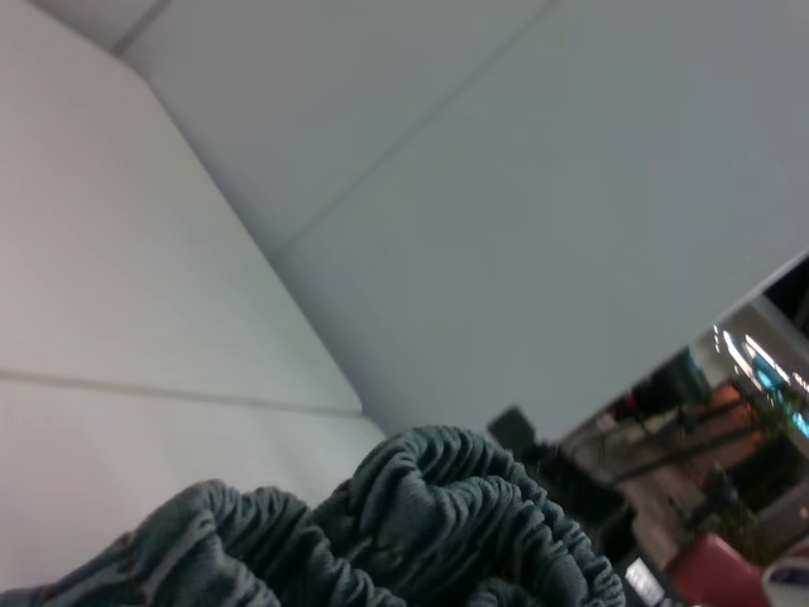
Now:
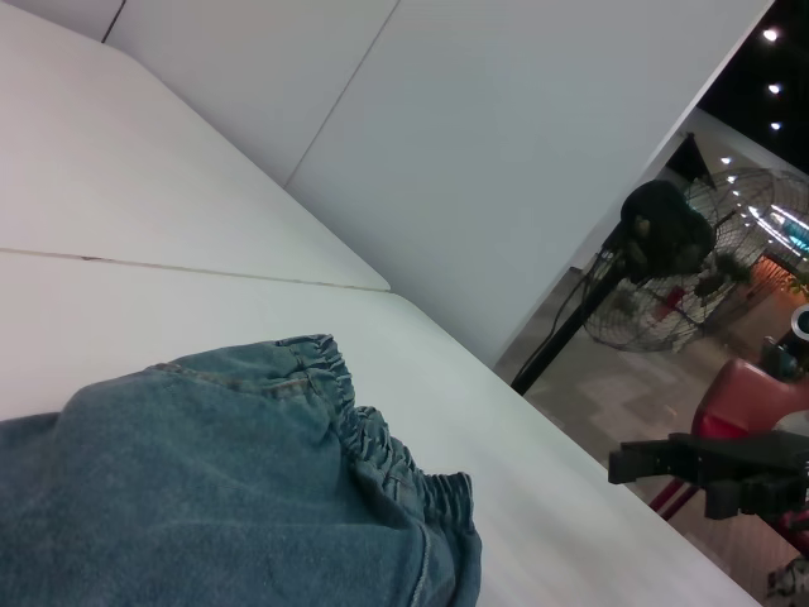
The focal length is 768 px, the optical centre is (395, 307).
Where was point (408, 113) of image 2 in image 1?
[425, 212]
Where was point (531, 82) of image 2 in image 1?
[571, 218]
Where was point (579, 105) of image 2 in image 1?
[620, 259]
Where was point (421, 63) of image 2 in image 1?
[452, 162]
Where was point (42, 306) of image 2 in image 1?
out of view
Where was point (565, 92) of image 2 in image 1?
[608, 240]
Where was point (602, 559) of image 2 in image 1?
out of view
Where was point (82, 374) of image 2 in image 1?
out of view
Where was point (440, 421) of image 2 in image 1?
out of view
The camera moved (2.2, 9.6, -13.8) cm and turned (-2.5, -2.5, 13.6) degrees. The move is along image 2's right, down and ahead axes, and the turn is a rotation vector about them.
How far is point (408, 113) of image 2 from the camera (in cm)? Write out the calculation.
Same point in image 1: (425, 212)
Lens distortion: small
Corrected for the turn = (425, 212) rotated by (2.5, 2.5, -13.6) degrees = (431, 169)
Shift in y = 169 - 113 = 56 px
Pixels from centre = 169 - 307 = -138 px
Depth = (focal length · move down - pixels from centre · move ahead) / shift = (768 · 9.6 - (-138) · (-13.8)) / 56 = (7372.8 - 1904.4) / 56 = 5468.4 / 56 = 97.6 cm
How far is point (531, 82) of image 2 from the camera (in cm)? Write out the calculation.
Same point in image 1: (571, 218)
Lens distortion: small
Corrected for the turn = (571, 218) rotated by (2.5, 2.5, -13.6) degrees = (577, 139)
Shift in y = 139 - 82 = 57 px
Pixels from centre = 139 - 307 = -168 px
Depth = (focal length · move down - pixels from centre · move ahead) / shift = (768 · 9.6 - (-168) · (-13.8)) / 57 = (7372.8 - 2318.4) / 57 = 5054.4 / 57 = 88.7 cm
